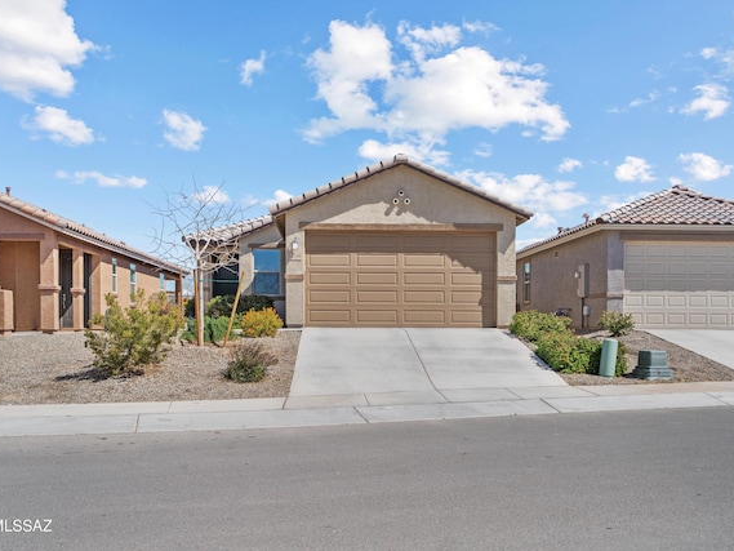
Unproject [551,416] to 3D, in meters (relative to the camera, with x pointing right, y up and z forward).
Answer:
(2.95, -2.25, 9.84)

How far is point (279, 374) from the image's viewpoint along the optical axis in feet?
42.5

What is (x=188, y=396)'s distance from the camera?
11305mm

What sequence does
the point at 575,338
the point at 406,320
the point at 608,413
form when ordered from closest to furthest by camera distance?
the point at 608,413
the point at 575,338
the point at 406,320

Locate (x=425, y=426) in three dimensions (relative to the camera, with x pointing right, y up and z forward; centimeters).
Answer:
(87, -226, 918)

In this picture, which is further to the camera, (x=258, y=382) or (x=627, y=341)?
(x=627, y=341)

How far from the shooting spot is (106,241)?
20880 mm

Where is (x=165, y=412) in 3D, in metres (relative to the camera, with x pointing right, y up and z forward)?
(-3.36, -2.29, 10.13)

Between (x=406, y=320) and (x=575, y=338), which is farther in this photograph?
(x=406, y=320)

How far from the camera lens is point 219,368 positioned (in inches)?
515

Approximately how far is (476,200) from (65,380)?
11854 millimetres

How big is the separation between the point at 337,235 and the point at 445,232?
3.19m

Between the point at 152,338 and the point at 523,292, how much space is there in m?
20.8

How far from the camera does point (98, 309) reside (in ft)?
66.3

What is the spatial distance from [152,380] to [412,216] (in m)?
8.97

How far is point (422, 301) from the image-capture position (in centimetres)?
1795

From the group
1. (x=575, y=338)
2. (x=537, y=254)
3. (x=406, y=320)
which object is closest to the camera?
(x=575, y=338)

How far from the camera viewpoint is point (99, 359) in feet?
40.3

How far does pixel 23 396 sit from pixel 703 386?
13.2 m

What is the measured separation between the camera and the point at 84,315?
64.7 ft

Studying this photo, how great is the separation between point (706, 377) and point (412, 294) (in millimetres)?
7714

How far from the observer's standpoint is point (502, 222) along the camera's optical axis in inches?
711

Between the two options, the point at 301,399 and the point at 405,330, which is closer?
the point at 301,399
